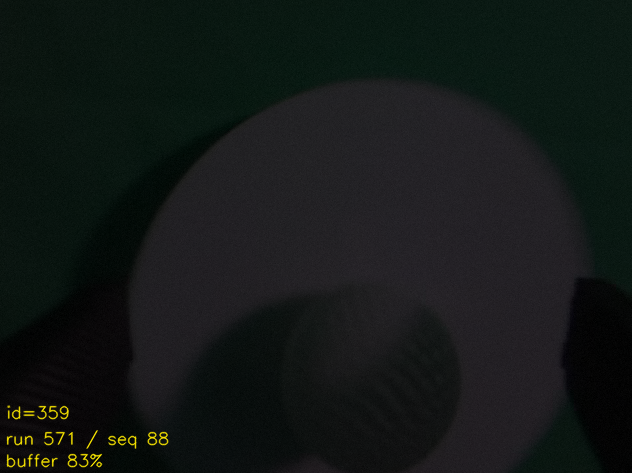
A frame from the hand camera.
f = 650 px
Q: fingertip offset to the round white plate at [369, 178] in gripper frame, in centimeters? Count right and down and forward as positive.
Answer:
1, 0, 6
